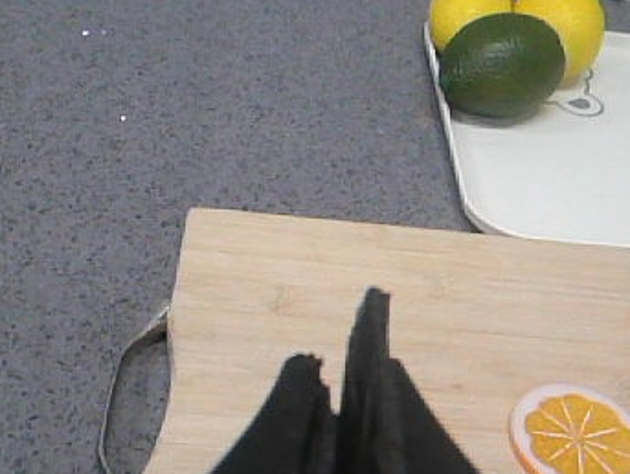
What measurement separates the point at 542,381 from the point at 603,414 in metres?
0.029

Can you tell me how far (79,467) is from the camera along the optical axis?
1.134ft

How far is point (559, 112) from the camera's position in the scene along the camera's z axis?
598 mm

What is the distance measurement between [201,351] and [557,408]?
150 millimetres

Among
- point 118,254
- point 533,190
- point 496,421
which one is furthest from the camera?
point 533,190

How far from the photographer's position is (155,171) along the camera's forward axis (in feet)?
1.615

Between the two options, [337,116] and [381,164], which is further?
[337,116]

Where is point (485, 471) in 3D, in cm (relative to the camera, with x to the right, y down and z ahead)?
(6.6, 9.1, 35.0)

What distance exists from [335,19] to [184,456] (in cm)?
41.3

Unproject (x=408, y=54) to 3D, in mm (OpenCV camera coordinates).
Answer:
(67, -130, 637)

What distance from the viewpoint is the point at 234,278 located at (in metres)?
0.413

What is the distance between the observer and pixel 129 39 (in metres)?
0.600

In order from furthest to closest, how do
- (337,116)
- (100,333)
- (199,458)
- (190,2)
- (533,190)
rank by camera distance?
(190,2) > (337,116) > (533,190) > (100,333) > (199,458)

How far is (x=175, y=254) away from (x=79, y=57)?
195 mm

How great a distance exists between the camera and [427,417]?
103mm

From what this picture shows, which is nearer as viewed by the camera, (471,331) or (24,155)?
(471,331)

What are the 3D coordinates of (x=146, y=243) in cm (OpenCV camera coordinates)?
(-8.3, 0.3, 44.7)

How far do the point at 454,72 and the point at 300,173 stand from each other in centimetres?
12.6

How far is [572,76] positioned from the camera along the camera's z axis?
0.611m

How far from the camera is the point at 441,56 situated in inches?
23.01

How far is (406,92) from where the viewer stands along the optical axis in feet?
1.953

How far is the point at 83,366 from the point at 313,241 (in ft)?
0.401
